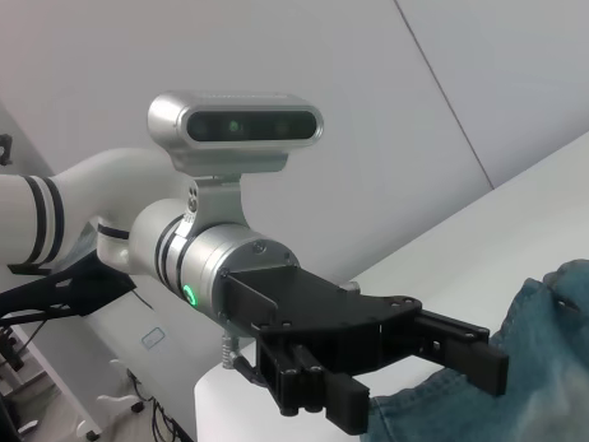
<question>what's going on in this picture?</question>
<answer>a white and silver robot arm with a black gripper and a camera mounted on it is reaching over a white surface with some blue denim fabric on it.</answer>
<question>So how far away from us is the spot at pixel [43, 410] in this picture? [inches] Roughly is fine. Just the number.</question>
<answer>121</answer>
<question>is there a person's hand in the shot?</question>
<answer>no, no hand in view</answer>
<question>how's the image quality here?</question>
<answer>it's evenly lit but a bit soft and low-res, with the main subject still clear enough to make out.</answer>
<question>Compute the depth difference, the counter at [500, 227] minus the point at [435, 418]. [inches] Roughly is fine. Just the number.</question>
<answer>10</answer>
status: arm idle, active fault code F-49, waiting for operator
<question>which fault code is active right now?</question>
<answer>the active fault code is F-49.</answer>
